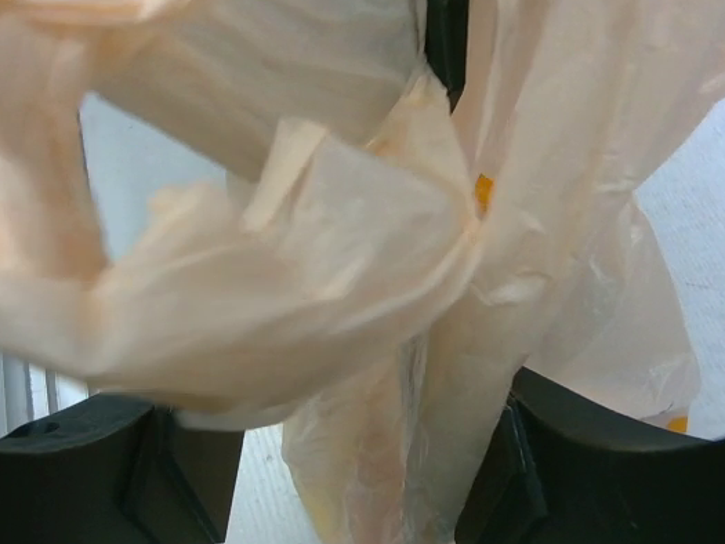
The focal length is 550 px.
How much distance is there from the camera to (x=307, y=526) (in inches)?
12.71

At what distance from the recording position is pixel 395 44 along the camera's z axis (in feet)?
0.294

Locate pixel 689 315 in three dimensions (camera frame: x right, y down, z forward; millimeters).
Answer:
(200, 26, 340)

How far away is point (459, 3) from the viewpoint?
8.7cm

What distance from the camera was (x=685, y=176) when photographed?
0.368 metres

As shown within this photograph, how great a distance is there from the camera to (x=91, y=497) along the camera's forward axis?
6.1 centimetres

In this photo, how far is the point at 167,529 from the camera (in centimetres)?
8.4

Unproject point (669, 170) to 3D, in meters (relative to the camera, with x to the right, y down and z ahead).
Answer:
(0.207, -0.069, 0.371)

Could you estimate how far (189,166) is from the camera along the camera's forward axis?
16.23 inches

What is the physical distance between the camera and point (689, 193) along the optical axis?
14.32 inches

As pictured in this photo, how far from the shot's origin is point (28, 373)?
14.75 inches

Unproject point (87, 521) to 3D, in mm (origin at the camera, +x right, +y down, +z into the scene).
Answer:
(-31, 28, 60)
